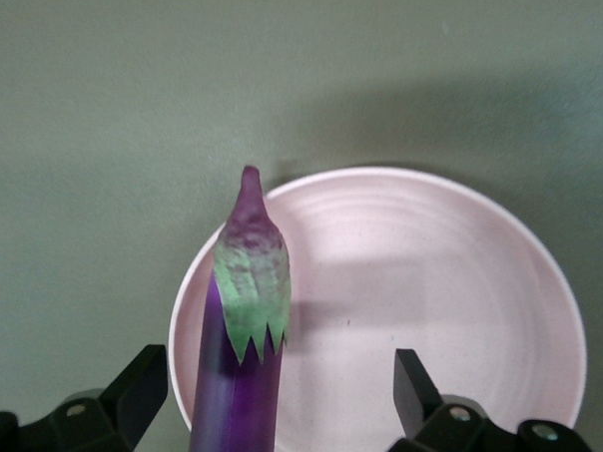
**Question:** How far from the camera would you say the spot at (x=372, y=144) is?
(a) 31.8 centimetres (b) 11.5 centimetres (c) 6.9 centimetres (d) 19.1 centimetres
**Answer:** (d)

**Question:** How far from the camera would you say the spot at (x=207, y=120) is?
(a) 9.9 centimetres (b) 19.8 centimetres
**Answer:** (b)

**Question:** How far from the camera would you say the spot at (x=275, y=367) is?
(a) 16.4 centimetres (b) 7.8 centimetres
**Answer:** (a)

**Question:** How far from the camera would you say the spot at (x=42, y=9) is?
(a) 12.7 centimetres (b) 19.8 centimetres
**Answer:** (b)

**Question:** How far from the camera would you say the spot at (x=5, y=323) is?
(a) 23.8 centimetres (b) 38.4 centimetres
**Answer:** (a)

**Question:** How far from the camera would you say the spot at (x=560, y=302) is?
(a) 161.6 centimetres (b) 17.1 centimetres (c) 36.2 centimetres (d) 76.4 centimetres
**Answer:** (b)

